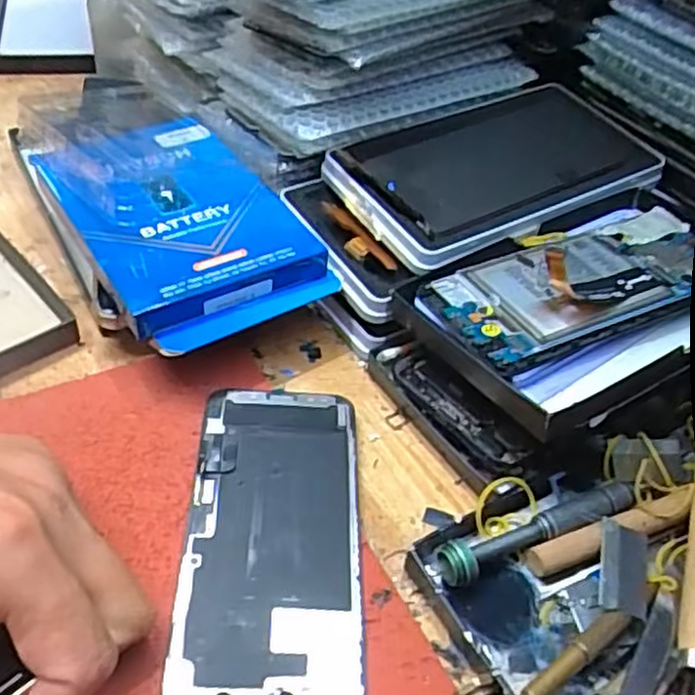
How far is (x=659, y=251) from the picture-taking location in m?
0.355

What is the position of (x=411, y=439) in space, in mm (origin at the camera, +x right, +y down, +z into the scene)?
(30, 43, 336)

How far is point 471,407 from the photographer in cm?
33.0

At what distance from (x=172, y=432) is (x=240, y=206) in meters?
0.120

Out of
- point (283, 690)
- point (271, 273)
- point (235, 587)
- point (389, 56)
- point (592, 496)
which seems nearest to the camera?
point (283, 690)

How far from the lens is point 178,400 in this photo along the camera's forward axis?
1.102 feet

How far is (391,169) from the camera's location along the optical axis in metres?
0.398

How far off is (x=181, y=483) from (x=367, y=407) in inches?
3.74

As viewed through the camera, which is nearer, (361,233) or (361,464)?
(361,464)

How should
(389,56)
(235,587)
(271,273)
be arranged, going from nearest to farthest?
(235,587) → (271,273) → (389,56)

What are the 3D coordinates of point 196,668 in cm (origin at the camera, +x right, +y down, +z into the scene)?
(-5.2, 11.0, 25.0)

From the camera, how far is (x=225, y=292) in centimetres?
33.1

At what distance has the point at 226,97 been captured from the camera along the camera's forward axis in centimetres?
42.7

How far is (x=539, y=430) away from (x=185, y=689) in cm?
15.9

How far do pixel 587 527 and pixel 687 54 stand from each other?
0.245 metres

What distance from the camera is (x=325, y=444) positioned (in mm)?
321

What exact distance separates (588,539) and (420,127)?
240 millimetres

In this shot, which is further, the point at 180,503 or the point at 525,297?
the point at 525,297

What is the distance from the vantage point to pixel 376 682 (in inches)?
10.00

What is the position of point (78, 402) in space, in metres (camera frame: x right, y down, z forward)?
(-0.122, 0.025, 0.329)

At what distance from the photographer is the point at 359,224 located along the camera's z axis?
0.378 m

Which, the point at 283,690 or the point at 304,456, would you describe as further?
the point at 304,456

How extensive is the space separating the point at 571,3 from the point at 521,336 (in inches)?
9.19
